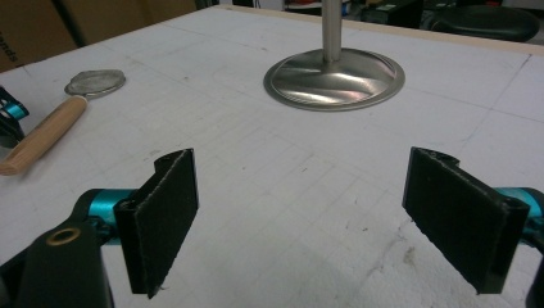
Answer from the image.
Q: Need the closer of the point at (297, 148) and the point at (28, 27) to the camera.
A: Between the point at (28, 27) and the point at (297, 148), the nearer to the camera turns out to be the point at (297, 148).
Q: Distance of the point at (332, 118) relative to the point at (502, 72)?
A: Going straight from the point at (502, 72) to the point at (332, 118) covers 17.9 cm.
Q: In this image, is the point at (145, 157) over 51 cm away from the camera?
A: nope
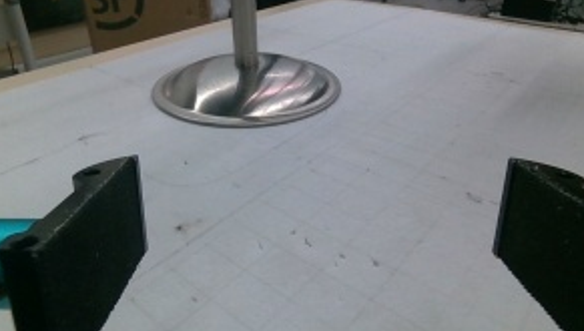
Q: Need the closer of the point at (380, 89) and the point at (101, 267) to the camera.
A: Between the point at (101, 267) and the point at (380, 89), the nearer to the camera turns out to be the point at (101, 267).
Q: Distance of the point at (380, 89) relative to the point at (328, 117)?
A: Going straight from the point at (328, 117) to the point at (380, 89) covers 6.9 cm.
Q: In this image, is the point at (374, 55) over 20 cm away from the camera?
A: yep
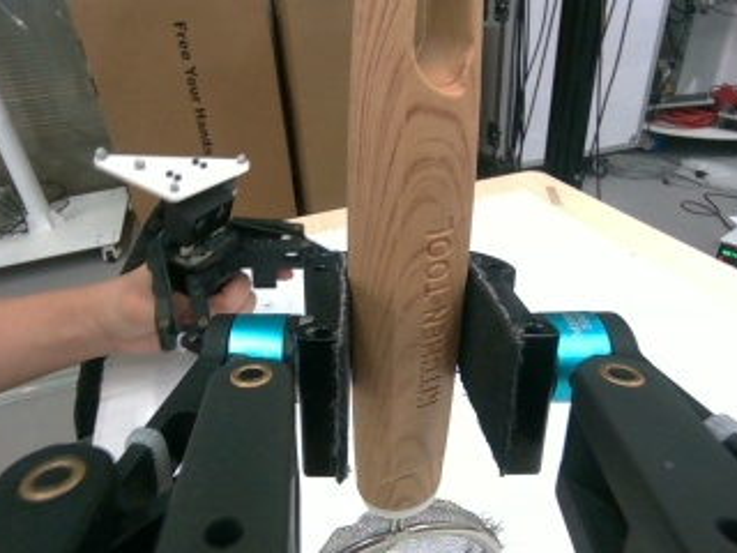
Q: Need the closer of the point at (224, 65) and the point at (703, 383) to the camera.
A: Between the point at (703, 383) and the point at (224, 65), the nearer to the camera turns out to be the point at (703, 383).
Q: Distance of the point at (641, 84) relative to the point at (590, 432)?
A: Going straight from the point at (590, 432) to the point at (641, 84) covers 282.2 cm.
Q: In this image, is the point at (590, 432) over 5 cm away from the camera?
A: yep
